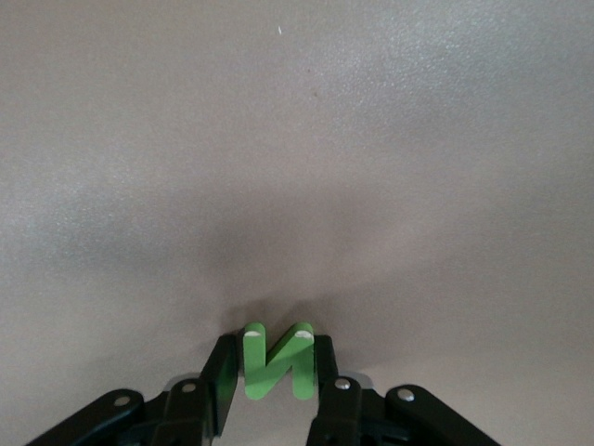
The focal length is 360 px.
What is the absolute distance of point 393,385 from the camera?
16.0 cm

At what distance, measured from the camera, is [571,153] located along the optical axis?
0.464 feet

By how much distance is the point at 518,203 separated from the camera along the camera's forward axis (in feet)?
0.48

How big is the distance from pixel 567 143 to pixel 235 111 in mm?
131

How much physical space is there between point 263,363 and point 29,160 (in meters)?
0.12

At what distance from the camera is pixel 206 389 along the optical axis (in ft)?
0.38

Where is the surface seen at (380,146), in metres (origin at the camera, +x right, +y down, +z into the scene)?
(0.032, -0.031, 0.140)

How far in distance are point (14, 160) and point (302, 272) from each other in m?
0.12

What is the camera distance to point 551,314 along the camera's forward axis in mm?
154

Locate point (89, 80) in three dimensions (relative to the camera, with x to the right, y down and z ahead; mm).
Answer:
(-80, -55, 136)

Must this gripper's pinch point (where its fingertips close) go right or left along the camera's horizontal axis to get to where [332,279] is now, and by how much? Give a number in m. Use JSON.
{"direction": "right", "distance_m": 0.025}

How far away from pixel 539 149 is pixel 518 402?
4.46 inches

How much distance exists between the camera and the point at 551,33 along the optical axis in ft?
0.44

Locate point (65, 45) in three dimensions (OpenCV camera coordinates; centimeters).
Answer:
(-8.8, -6.7, 13.4)

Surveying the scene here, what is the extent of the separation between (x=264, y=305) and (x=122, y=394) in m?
0.06

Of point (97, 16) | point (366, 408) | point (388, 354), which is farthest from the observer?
point (388, 354)

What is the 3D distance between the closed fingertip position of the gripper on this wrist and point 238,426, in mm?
37

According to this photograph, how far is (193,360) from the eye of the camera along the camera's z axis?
158 millimetres

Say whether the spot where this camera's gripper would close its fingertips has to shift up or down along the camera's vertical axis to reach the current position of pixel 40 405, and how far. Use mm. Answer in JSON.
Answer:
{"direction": "down", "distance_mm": 23}

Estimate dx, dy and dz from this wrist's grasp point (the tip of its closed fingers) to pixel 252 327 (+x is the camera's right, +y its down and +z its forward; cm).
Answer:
(-0.9, -1.7, -1.4)

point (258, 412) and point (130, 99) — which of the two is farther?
point (258, 412)

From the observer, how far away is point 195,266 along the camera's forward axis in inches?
5.89

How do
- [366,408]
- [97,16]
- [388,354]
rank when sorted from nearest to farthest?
[366,408]
[97,16]
[388,354]

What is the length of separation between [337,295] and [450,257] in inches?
1.96

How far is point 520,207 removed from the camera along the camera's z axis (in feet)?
0.48

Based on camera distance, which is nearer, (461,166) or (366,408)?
(366,408)

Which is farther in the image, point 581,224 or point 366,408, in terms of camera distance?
point 581,224
